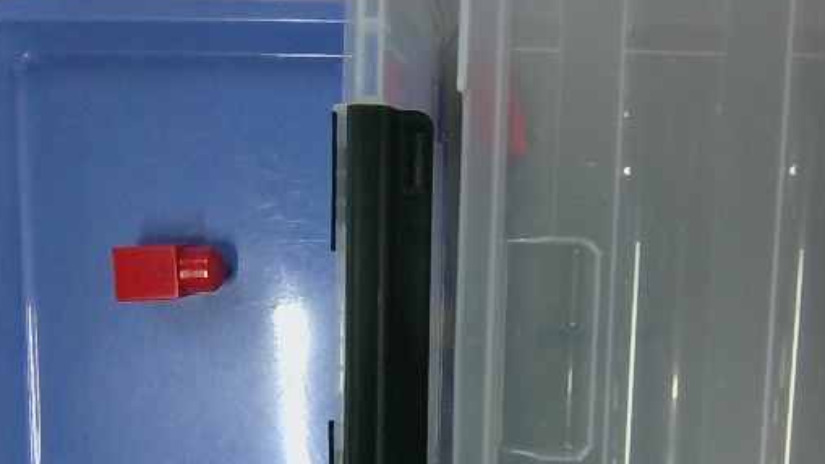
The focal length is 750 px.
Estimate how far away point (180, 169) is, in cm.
45.2
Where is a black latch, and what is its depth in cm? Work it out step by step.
Location: (384, 143)
Edges: (344, 339), (428, 339)
Span in pixels = 428 - 344 = 84 px
True span ≈ 3.3 cm
Distance from the camera = focal length * true span / span in pixels = 750 * 3.3 / 84 = 29.5 cm
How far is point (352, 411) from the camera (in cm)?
28.7
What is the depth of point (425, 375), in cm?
29.6
